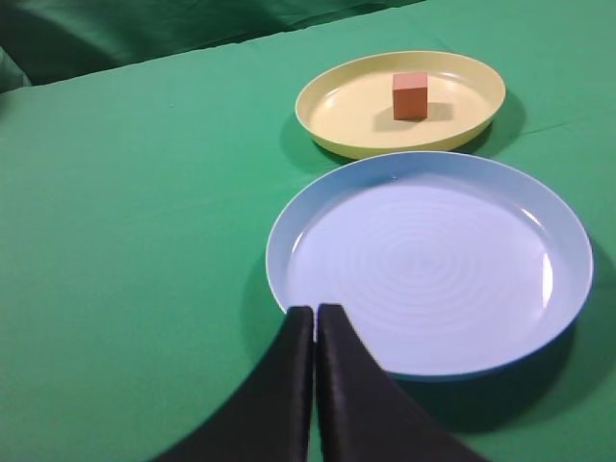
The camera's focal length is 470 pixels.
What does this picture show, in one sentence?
A pale blue plate and a cream-yellow plate holding a small reddish block sit on a green surface, with dark gripper parts at the bottom edge.
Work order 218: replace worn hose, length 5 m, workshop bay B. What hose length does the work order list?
5 m
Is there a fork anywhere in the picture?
No, there is no fork in view.
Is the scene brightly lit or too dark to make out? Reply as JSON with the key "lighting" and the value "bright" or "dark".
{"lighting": "bright"}
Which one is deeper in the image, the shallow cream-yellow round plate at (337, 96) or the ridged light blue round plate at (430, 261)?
The shallow cream-yellow round plate.
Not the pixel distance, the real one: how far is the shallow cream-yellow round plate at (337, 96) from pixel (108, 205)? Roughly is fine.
258 mm.
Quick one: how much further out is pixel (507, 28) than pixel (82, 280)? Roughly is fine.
236 mm.
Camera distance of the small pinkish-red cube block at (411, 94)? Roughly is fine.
450 mm.
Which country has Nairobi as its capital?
Nairobi is the capital of Kenya.
